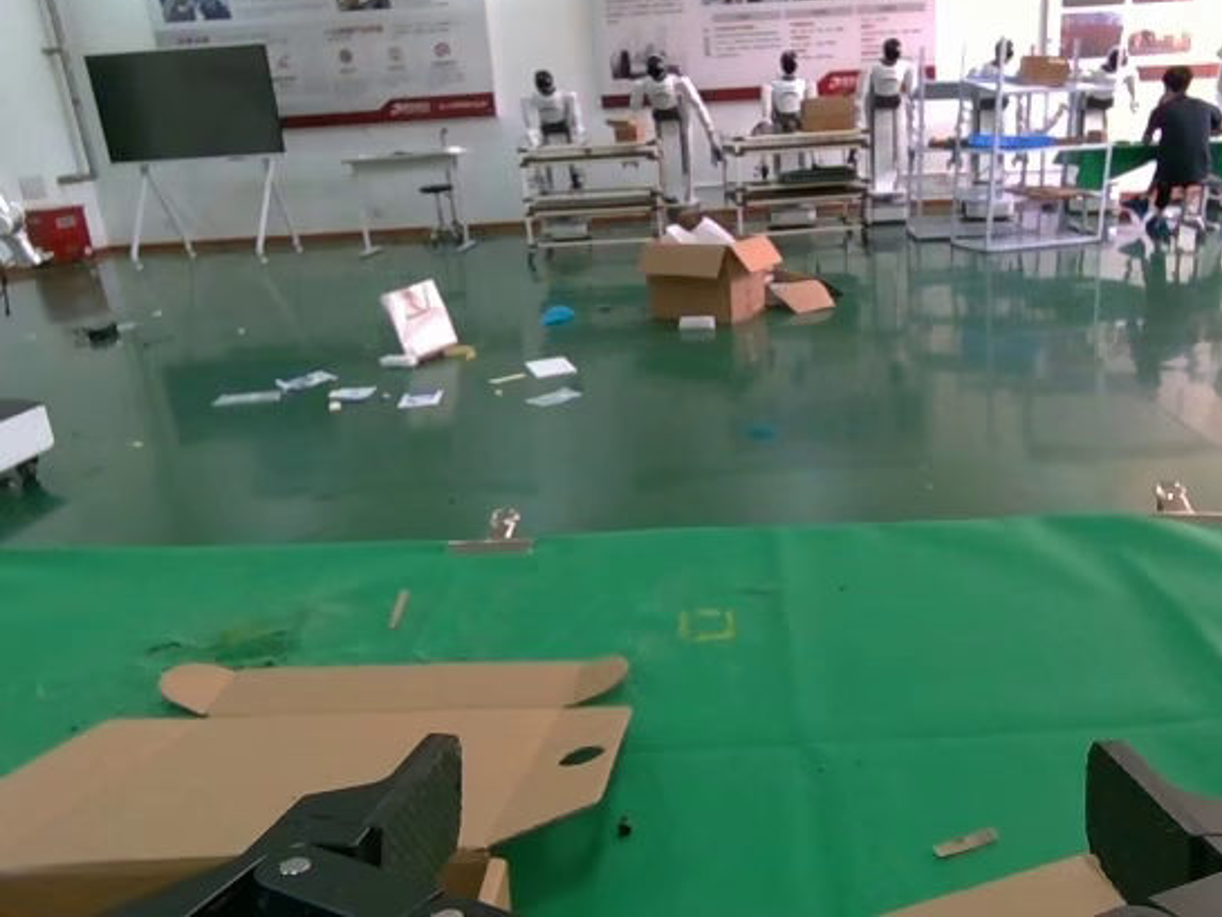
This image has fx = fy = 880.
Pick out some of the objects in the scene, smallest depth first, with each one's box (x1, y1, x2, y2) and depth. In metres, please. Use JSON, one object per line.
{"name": "brown cardboard box", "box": [0, 659, 630, 917], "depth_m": 0.431}
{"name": "metal binder clip", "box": [448, 507, 534, 554], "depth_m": 0.794}
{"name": "white paper sheet", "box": [525, 356, 578, 379], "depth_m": 4.072}
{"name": "brown cardboard box", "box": [639, 235, 780, 325], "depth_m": 4.242}
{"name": "red box", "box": [25, 206, 92, 265], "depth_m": 6.719}
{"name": "brown cardboard box", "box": [800, 96, 857, 132], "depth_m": 6.752}
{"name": "black display screen", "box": [85, 45, 285, 164], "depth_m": 6.866}
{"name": "white humanoid robot", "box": [630, 54, 724, 206], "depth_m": 6.900}
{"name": "white humanoid robot", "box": [857, 38, 915, 195], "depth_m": 6.901}
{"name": "white humanoid robot", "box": [522, 70, 587, 193], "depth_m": 6.939}
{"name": "white table", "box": [343, 146, 475, 258], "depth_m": 7.311}

